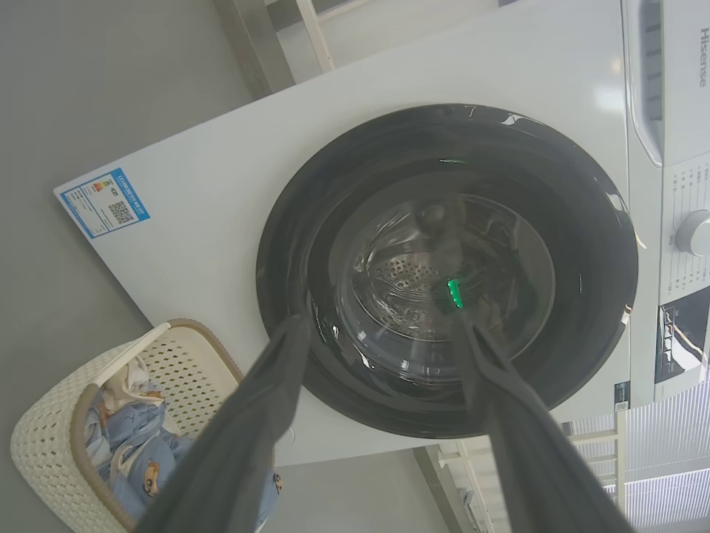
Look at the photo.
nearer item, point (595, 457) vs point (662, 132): Point (662, 132).
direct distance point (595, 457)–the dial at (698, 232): 77.6 inches.
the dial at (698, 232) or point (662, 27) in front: Point (662, 27).
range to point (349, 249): 19.4 inches.
